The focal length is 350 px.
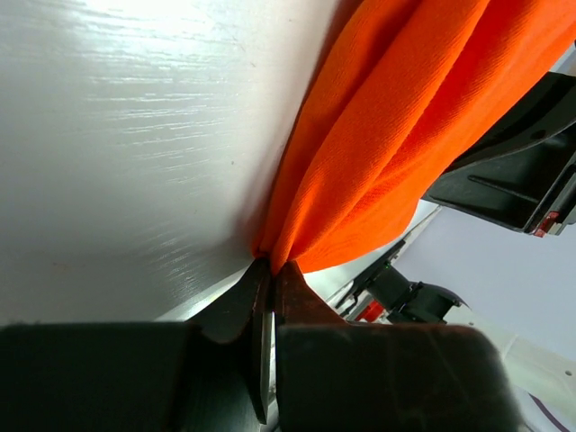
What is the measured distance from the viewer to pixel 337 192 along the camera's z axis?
107mm

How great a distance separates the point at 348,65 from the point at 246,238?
0.067 meters

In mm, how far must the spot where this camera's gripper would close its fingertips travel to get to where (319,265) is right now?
22

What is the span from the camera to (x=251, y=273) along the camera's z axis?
0.384ft

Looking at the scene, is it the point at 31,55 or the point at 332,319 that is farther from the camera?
the point at 332,319

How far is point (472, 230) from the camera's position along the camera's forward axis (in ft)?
2.584

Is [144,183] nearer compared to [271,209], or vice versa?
[144,183]

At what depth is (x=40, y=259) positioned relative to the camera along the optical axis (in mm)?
63

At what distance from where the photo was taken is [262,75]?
72 mm

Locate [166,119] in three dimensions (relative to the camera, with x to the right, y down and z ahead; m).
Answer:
(-0.022, -0.018, 0.062)

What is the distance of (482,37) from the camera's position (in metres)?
0.099

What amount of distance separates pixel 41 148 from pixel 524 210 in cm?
27.0

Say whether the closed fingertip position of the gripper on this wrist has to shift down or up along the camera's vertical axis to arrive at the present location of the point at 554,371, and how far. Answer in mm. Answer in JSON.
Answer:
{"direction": "down", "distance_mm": 168}

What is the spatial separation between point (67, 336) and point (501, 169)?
0.260 m

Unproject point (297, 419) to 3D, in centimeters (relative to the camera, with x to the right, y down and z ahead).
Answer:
(0.1, 1.6, 2.8)

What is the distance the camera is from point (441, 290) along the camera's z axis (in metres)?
0.562

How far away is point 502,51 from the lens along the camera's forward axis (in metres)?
0.100

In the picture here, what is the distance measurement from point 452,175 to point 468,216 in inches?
24.48

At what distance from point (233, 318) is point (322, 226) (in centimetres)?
4.8

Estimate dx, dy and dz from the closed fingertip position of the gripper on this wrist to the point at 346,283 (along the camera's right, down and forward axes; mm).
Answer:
(87, 74, 357)

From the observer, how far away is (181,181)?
7.7cm

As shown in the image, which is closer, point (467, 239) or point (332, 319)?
point (332, 319)

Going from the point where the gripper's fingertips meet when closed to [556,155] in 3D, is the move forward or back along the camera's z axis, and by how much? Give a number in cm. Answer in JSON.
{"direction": "forward", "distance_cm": 7.4}

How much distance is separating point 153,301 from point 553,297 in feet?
2.863

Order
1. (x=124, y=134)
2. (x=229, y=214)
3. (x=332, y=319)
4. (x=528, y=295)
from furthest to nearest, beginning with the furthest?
(x=528, y=295) > (x=229, y=214) > (x=332, y=319) > (x=124, y=134)

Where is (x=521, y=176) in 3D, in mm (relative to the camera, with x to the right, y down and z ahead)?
(154, -30, 233)

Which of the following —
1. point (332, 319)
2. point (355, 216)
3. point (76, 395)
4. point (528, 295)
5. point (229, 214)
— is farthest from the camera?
point (528, 295)
